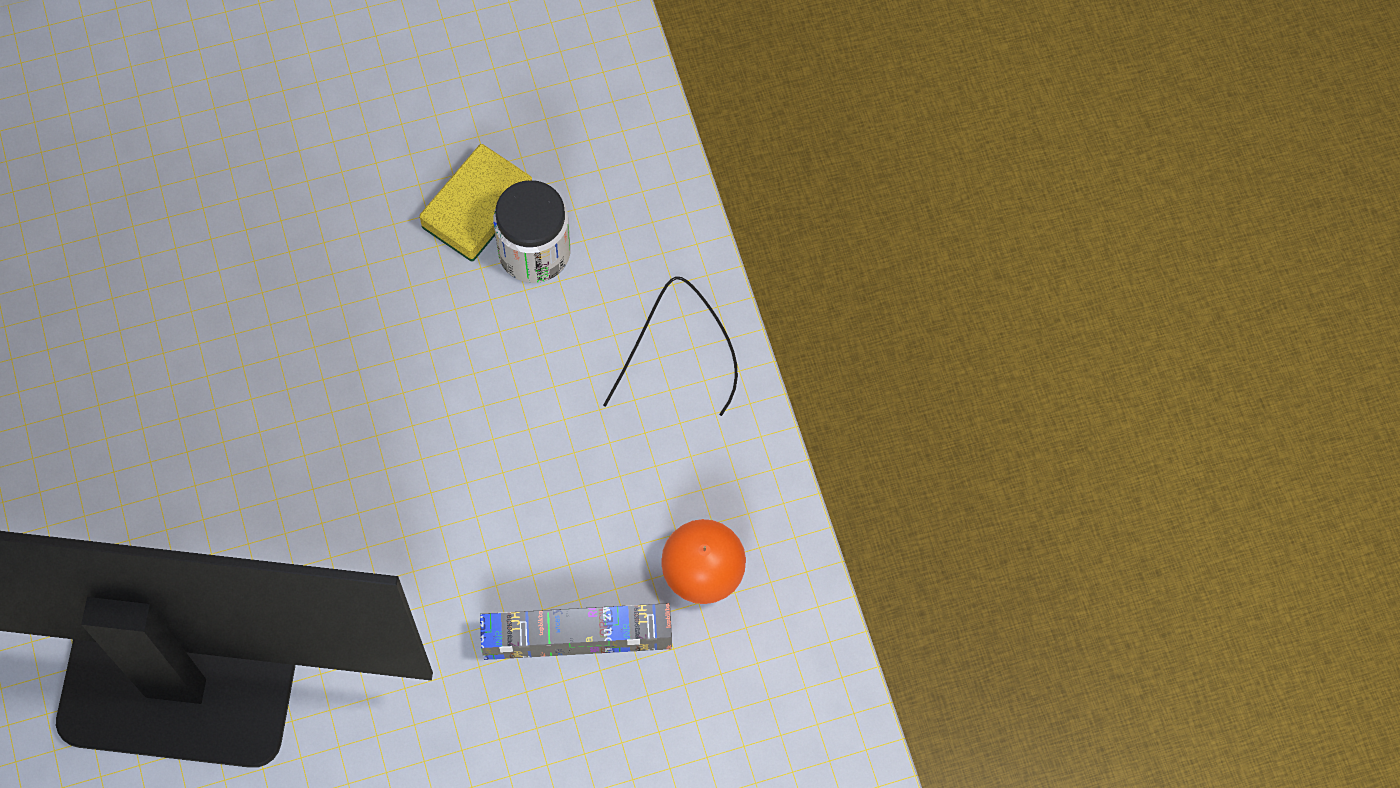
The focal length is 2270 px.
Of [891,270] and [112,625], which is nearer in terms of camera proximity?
[112,625]

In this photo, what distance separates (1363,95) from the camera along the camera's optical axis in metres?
3.341

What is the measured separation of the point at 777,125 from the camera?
330.2 cm

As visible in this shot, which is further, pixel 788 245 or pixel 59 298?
pixel 788 245

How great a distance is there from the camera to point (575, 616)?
2.212 meters

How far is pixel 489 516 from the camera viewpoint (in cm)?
229.3

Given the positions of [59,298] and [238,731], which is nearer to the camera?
[238,731]

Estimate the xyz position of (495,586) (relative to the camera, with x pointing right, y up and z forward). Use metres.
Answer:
(-0.204, -0.192, 2.267)

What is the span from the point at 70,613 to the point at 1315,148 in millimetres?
2017

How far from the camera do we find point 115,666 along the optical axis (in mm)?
2220

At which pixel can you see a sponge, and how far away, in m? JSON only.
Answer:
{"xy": [471, 202], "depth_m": 2.386}

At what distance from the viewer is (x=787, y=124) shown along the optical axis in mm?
3303

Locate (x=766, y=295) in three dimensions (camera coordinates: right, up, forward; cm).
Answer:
(9.4, 13.9, 320.5)

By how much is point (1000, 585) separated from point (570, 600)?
960mm

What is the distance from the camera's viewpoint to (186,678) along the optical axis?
83.98 inches

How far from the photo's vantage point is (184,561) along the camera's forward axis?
6.000 feet

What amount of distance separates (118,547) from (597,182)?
0.782m

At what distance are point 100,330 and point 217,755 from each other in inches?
18.66
